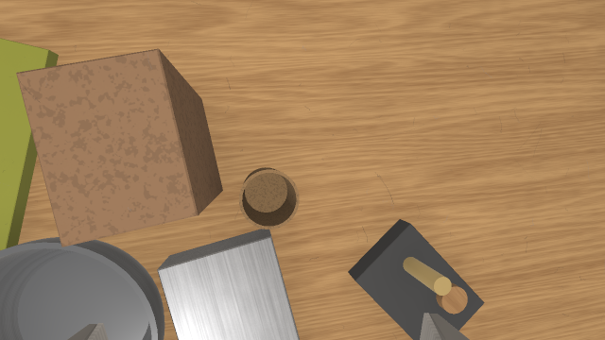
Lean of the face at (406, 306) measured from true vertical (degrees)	90°
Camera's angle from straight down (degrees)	8°
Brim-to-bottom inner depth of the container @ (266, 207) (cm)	6 centimeters
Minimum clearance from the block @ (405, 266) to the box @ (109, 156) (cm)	13 centimeters
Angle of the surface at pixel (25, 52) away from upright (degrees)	90°
